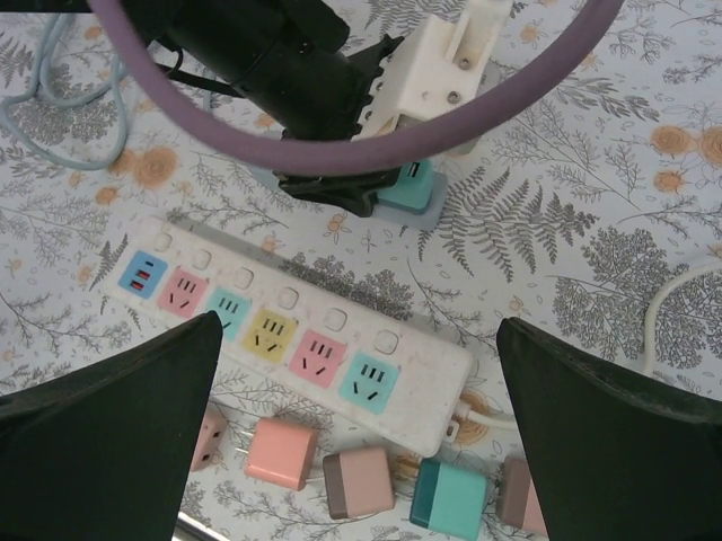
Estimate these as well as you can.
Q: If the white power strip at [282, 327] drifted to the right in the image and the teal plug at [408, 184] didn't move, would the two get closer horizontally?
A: yes
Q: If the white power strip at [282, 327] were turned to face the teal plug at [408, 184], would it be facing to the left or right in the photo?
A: right
